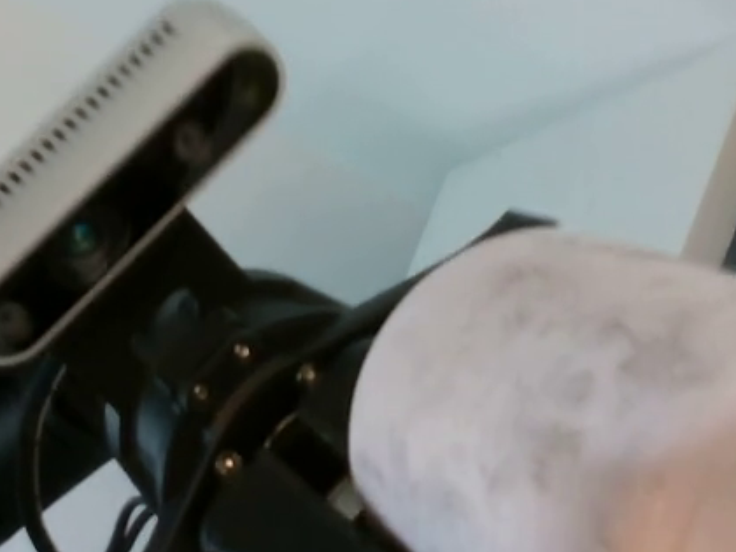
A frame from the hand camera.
(1) What distance separates the surface at column 551, row 198 from the camera? Measure in centimetres.
Solution: It's roughly 102.5 centimeters from the lens.
(2) what is distance of the surface at column 226, row 407 to the camera
Measure in centimetres.
Solution: About 22.3 centimeters.
(3) How far is the surface at column 27, row 102 from me, looking through this camera? Measure in centimetres.
Solution: Close to 131.3 centimeters.
(4) Given 52 centimeters, is the surface at column 528, row 205 nearer the camera than that? (Y/N)
Solution: N
(5) How far is the surface at column 528, row 205 located from the surface at column 467, row 551? Measure in centimetres.
Solution: About 93.6 centimeters apart.
(6) Does the camera see the surface at column 649, row 56 at a greater distance than the surface at column 579, row 384? (Y/N)
Solution: Y
(7) camera to the surface at column 467, row 551 distance pls
Measure in centimetres.
Solution: Around 15.2 centimeters.
